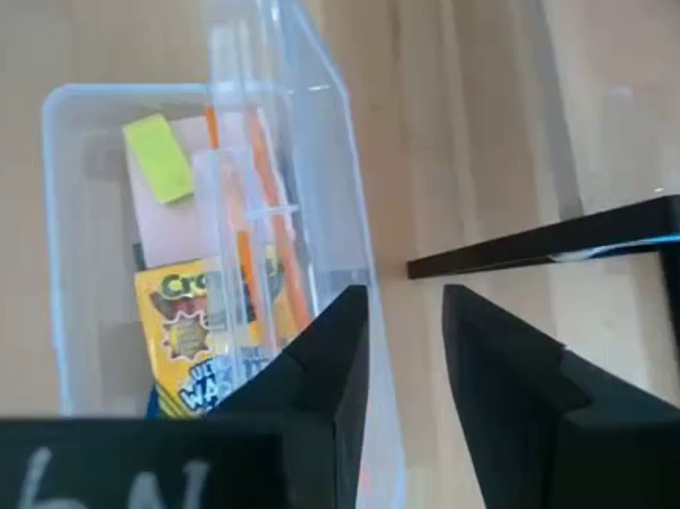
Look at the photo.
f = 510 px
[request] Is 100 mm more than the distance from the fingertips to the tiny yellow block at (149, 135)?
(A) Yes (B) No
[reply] B
